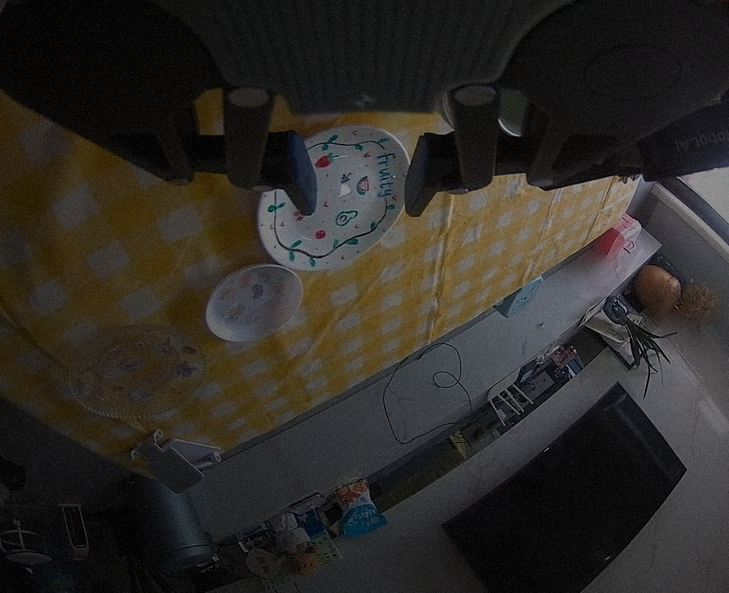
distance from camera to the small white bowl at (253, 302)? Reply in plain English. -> Roughly 35.4 cm.
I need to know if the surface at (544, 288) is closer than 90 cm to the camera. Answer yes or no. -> no
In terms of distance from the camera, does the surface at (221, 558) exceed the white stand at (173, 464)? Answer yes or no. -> yes
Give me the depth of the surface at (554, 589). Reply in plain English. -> 113.0 cm, roughly.
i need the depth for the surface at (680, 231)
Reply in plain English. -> Around 195.2 cm.
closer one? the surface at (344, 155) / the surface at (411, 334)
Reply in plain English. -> The nearer one is the surface at (344, 155).
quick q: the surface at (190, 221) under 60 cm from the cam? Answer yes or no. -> yes
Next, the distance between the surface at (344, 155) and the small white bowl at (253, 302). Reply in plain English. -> ~16.0 cm
